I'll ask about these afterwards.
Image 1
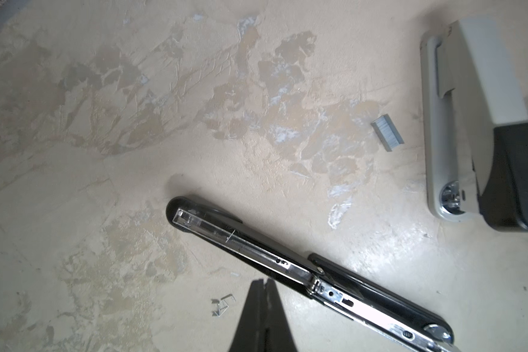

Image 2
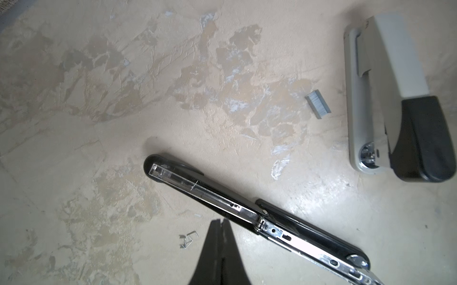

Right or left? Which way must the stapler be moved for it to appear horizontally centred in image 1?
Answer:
left
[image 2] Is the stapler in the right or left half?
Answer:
right
